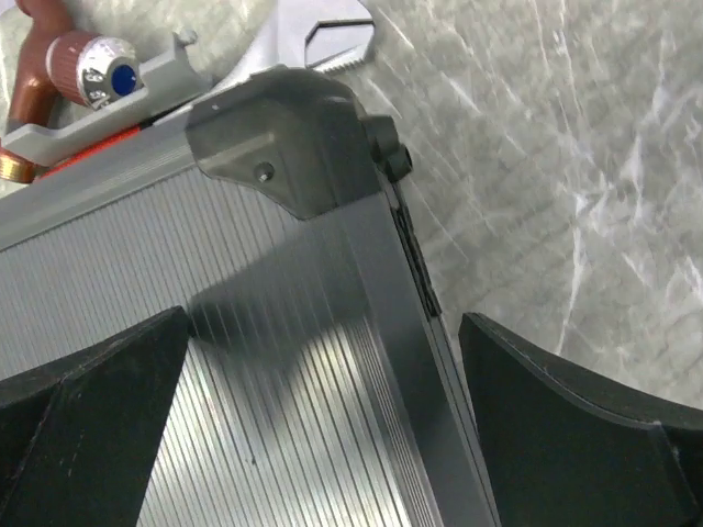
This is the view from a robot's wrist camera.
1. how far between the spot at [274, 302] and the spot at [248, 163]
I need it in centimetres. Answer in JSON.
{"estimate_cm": 4.2}
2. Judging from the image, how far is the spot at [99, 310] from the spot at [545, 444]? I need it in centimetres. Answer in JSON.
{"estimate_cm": 14.4}
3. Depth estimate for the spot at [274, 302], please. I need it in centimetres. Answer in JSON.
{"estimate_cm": 14.2}
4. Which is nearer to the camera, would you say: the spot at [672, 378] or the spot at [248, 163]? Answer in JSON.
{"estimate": "spot at [248, 163]"}
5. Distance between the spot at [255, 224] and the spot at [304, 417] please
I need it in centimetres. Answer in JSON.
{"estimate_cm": 6.0}
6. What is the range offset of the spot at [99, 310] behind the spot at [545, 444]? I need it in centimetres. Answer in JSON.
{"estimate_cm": 7.3}
